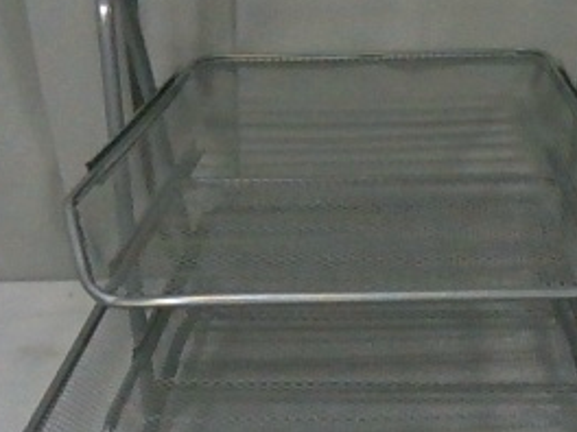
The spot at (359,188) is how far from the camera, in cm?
About 70.3 cm

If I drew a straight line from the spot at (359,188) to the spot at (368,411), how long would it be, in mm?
About 208 mm

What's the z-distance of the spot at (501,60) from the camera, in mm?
About 650 mm

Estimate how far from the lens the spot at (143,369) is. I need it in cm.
About 43.2 cm

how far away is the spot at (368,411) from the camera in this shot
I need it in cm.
About 55.7 cm

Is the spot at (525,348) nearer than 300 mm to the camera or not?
Nope

